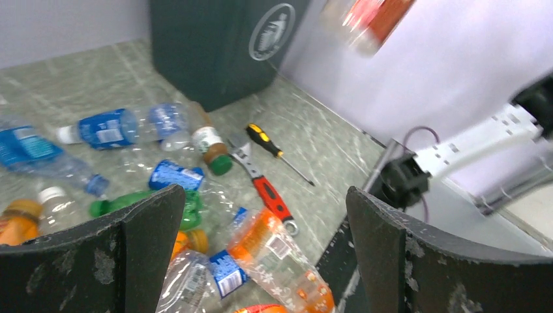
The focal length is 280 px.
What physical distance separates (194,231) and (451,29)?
0.68m

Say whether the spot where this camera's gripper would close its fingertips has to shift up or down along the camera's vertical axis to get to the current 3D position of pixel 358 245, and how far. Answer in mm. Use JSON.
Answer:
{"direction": "down", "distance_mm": 22}

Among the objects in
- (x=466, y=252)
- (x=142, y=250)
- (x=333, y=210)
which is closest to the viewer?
(x=466, y=252)

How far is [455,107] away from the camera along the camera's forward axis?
695mm

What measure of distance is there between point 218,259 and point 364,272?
310 millimetres

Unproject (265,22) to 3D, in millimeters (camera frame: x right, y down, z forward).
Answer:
(-19, -263, 543)

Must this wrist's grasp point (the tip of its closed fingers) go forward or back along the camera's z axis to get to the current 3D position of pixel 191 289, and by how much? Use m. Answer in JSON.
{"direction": "forward", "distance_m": 0.183}

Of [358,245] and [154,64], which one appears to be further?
[154,64]

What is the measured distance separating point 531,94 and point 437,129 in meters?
0.29

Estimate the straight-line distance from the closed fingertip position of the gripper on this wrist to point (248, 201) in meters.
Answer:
0.40

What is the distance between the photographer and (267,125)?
2.278 feet

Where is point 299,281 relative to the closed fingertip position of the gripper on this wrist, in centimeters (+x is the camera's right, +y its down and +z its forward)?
(4.0, 15.7, 24.8)

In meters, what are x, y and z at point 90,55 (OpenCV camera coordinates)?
(-0.434, -0.240, 0.652)

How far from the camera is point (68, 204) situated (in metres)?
0.40

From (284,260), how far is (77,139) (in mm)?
398

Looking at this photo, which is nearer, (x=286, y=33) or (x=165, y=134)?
(x=165, y=134)

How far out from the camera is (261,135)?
626 millimetres

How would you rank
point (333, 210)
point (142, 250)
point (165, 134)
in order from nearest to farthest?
point (142, 250), point (165, 134), point (333, 210)

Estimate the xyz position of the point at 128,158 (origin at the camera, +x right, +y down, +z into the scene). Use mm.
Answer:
(-269, 0, 511)

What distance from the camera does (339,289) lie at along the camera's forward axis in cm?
47.8

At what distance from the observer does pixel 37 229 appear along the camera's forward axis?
367 millimetres

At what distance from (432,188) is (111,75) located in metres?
0.84

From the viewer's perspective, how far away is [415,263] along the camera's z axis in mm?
76

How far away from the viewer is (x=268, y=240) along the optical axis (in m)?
0.40

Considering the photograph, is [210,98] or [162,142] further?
[210,98]

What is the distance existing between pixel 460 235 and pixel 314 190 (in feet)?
1.25

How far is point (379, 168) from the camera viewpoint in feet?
2.35
